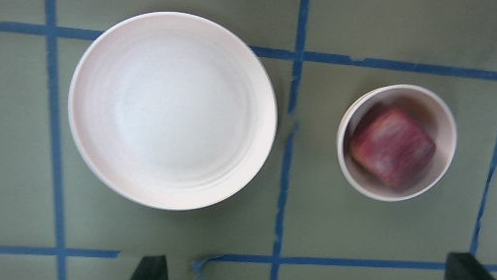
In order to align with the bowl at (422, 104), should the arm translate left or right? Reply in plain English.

In the photo, the bowl at (422, 104) is found to the right of the gripper.

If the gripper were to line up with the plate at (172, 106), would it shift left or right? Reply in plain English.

Relative to the end effector, the plate at (172, 106) falls on the left.

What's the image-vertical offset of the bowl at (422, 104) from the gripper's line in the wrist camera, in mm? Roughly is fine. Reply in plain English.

Aligning the fingers with the bowl at (422, 104), as seen in the wrist camera, takes a vertical move of 25 millimeters up.

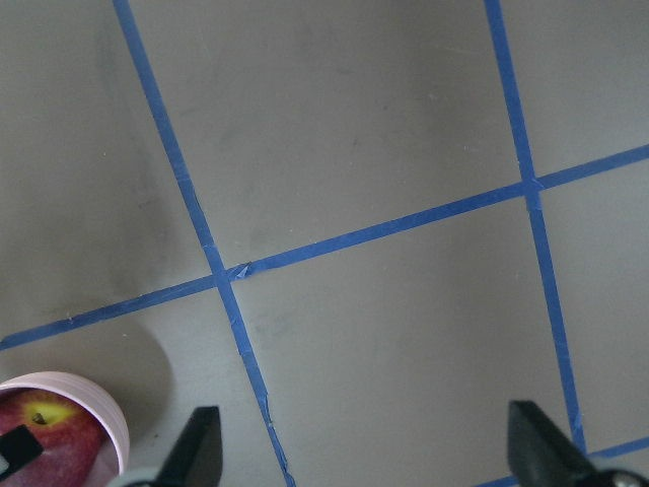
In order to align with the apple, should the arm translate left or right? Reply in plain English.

In the photo, the apple is found to the left of the gripper.

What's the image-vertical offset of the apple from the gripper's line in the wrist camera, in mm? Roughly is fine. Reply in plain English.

Aligning the fingers with the apple, as seen in the wrist camera, takes a vertical move of 87 millimeters down.

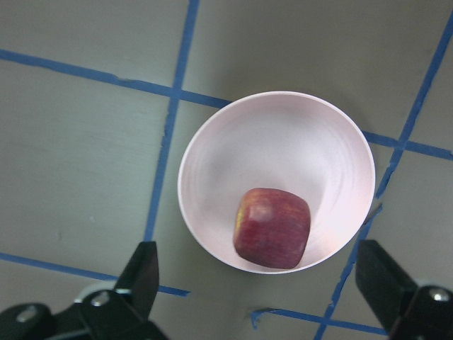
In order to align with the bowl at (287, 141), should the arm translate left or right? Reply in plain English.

In the photo, the bowl is found to the right of the gripper.

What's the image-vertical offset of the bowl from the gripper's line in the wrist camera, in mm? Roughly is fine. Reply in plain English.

Aligning the fingers with the bowl, as seen in the wrist camera, takes a vertical move of 29 millimeters up.

